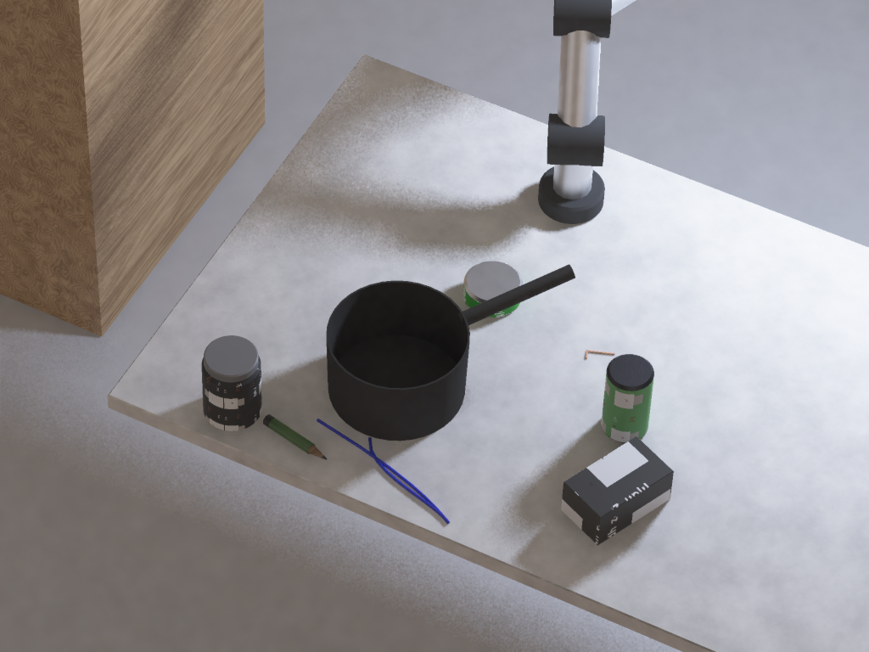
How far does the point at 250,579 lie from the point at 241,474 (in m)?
0.215

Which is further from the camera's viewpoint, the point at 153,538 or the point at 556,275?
the point at 153,538

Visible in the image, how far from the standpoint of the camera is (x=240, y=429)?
192.19 inches

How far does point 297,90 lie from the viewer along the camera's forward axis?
6.330 metres

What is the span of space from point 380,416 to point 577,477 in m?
0.291

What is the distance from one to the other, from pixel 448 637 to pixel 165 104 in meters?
1.013

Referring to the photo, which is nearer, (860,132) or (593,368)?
(593,368)

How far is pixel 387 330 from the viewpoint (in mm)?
4999

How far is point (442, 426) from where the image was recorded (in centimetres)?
490.1

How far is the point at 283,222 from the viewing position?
5.150m

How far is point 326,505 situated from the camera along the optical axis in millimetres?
5714

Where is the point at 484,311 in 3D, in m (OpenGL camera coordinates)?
(0.071, 0.021, -4.892)

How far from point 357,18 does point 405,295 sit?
1601 mm

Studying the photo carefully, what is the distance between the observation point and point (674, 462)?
4.874 metres

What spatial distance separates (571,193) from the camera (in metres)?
5.137

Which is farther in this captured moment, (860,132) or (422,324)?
(860,132)

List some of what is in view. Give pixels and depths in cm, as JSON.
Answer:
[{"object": "pot", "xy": [407, 354], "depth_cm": 498.4}]

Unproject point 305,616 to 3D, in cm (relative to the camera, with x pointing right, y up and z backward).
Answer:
(-20.4, -46.2, -556.8)
